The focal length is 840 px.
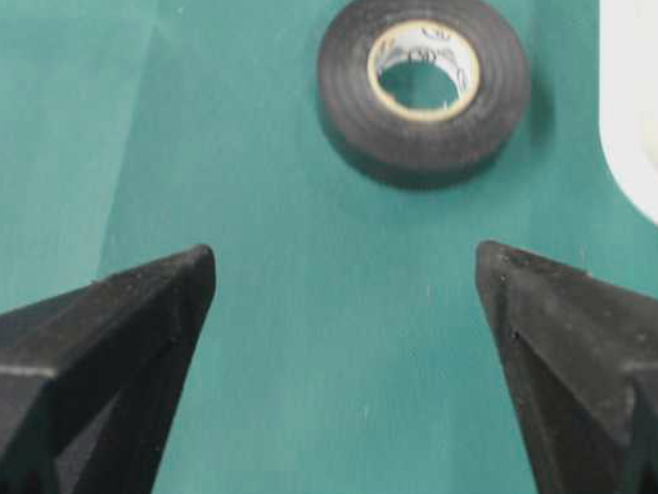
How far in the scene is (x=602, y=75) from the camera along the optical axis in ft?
0.819

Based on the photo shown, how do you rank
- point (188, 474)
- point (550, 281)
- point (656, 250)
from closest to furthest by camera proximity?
point (550, 281), point (188, 474), point (656, 250)

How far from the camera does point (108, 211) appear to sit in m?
0.273

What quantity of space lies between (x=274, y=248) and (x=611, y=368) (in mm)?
184

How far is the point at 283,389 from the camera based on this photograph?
255 mm

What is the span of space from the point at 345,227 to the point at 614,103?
9.2cm

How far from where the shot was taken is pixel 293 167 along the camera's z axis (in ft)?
0.920

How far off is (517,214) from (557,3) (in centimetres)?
8.7

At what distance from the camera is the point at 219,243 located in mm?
270

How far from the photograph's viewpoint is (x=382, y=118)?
26.7 centimetres

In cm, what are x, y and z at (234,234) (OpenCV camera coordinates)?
(-3.1, -0.4, 27.2)

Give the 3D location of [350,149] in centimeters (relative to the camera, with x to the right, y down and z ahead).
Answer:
(0.7, -3.2, 27.7)

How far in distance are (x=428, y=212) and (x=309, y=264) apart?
0.043m

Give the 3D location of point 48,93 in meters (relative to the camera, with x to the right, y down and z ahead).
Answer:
(-0.097, -0.053, 0.287)

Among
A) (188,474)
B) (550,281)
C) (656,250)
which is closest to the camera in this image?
(550,281)

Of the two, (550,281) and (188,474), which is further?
(188,474)

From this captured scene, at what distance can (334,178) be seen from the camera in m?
0.280

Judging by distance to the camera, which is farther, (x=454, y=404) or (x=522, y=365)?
(x=454, y=404)

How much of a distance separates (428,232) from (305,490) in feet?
0.297

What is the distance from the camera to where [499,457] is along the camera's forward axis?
0.819 ft

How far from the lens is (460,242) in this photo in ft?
0.895

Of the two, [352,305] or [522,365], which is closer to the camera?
[522,365]

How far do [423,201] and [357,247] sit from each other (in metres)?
0.028
